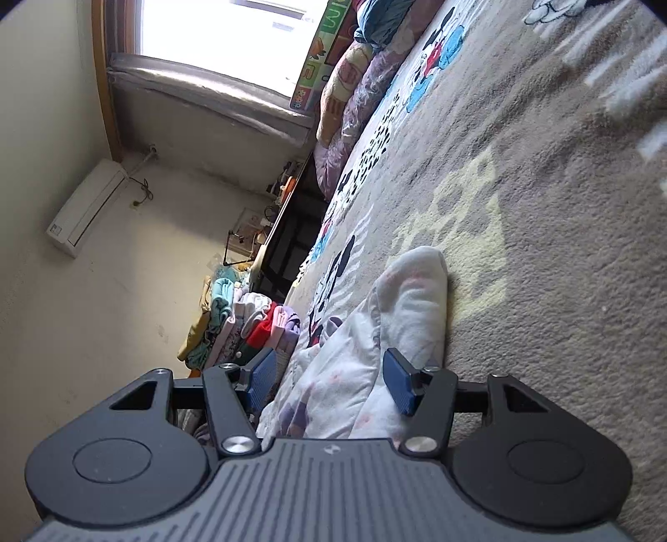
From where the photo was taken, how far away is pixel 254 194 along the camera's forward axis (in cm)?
234.9

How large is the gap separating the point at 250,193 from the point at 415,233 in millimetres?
2323

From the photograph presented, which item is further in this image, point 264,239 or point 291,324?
point 264,239

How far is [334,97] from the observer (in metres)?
1.142

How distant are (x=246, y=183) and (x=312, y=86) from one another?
3.456ft

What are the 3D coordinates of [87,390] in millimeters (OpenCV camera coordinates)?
(-1559, 689, 1439)

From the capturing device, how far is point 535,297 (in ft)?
0.317

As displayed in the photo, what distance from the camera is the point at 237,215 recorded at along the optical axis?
2236 mm

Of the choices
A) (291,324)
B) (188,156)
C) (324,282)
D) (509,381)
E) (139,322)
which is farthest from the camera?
(188,156)

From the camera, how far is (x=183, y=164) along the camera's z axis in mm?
2207

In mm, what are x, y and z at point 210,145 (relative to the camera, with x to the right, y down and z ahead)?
(-870, -992, 1972)

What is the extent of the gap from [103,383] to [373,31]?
229.1 centimetres

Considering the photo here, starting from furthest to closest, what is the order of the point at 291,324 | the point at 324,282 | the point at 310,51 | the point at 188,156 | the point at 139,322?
the point at 188,156 → the point at 139,322 → the point at 310,51 → the point at 291,324 → the point at 324,282

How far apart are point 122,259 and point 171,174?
0.827 m

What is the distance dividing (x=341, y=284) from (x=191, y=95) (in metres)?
1.807

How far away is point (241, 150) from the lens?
1.960 meters

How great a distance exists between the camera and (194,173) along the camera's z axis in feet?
7.458

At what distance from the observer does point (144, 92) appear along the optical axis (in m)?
1.523

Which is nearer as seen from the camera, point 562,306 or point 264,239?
point 562,306

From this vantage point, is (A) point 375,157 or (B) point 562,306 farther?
(A) point 375,157

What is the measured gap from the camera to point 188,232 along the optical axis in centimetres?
206.9

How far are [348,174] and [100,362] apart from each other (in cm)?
186.3

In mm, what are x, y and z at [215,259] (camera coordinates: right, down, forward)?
(-799, -158, 2041)
